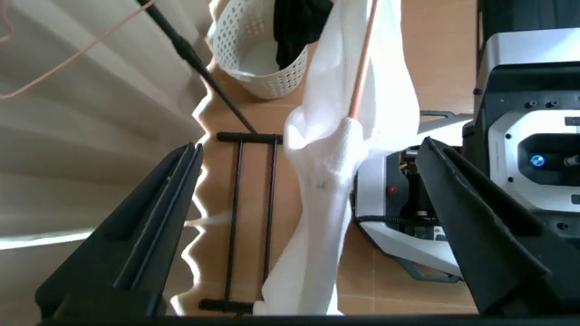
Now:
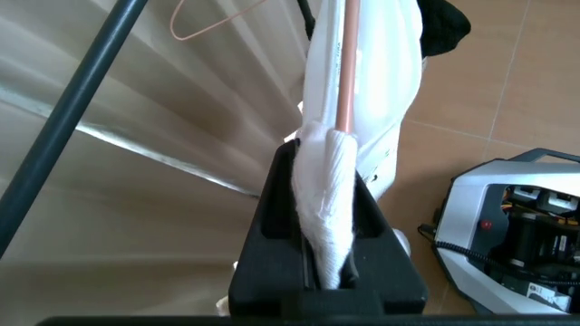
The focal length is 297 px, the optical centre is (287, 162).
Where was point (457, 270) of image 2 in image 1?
[379, 236]
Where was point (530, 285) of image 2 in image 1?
[435, 229]
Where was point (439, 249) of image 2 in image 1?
[361, 223]
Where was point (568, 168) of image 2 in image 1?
[439, 124]
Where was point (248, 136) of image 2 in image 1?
[144, 167]
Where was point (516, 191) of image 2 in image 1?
[407, 151]
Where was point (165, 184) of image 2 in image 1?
[51, 263]
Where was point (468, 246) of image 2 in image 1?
[383, 213]
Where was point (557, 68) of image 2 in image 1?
[412, 35]
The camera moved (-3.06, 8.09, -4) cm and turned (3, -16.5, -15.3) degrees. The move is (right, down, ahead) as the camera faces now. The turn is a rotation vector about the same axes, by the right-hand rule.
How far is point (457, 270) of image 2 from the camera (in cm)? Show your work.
Same point in image 1: (379, 236)
Lens distortion: small
With the camera's turn undone = (379, 236) rotated by (-3, 16.5, 15.3) degrees = (456, 302)
Disparity in y = 302 − 270 = 32 px
Pixels from centre = 302 − 162 = 140 px
Depth = (focal length × move down − pixels from centre × move ahead) ÷ disparity = (297 × 8.09 − 140 × (-4)) ÷ 32 = (2402.73 − (-560)) ÷ 32 = 2962.73 ÷ 32 = 92.6 cm
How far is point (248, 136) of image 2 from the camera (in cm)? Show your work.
Same point in image 1: (144, 167)
Lens distortion: small
With the camera's turn undone = (144, 167) rotated by (-3, 16.5, 15.3) degrees = (239, 158)
Disparity in y = 158 − 136 = 22 px
Pixels from centre = 158 − 162 = -4 px
Depth = (focal length × move down − pixels from centre × move ahead) ÷ disparity = (297 × 8.09 − (-4) × (-4)) ÷ 22 = (2402.73 − 16) ÷ 22 = 2386.73 ÷ 22 = 108.5 cm
